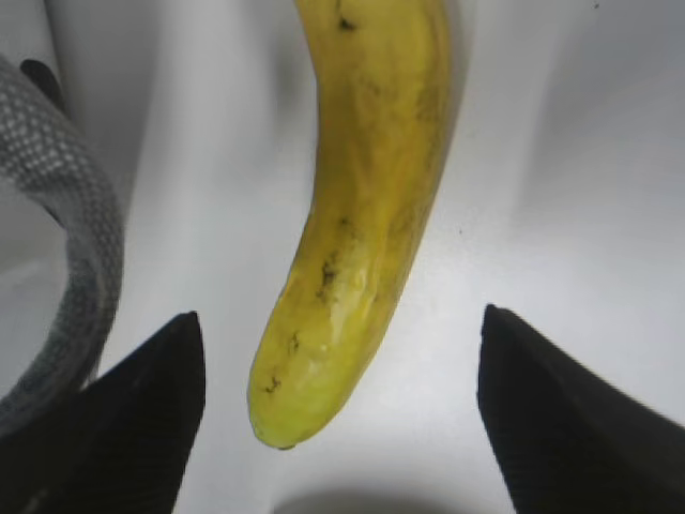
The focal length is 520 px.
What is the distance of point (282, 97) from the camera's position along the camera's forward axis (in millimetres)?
188

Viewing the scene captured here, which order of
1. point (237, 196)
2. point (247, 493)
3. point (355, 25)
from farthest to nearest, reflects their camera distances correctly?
point (247, 493) > point (237, 196) > point (355, 25)

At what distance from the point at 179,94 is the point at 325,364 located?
0.115m

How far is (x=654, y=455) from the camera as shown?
6.6cm

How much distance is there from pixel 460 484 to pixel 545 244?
0.344ft

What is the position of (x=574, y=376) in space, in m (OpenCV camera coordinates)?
(0.038, 0.023, 0.088)

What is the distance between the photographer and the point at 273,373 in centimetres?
17.2

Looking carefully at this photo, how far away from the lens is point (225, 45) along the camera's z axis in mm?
189

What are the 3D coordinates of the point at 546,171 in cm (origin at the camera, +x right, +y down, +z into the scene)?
(6.6, -2.1, 17.2)

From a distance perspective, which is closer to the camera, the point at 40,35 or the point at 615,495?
the point at 615,495

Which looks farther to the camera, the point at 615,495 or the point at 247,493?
the point at 247,493

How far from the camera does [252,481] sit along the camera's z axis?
9.63 inches

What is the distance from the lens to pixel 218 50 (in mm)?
190

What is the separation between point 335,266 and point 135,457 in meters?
0.082

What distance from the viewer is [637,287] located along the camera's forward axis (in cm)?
17.4

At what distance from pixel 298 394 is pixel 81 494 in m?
0.107

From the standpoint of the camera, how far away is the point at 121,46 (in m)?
0.200

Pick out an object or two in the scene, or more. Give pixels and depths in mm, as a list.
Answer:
- banana [375,162]: 143 mm
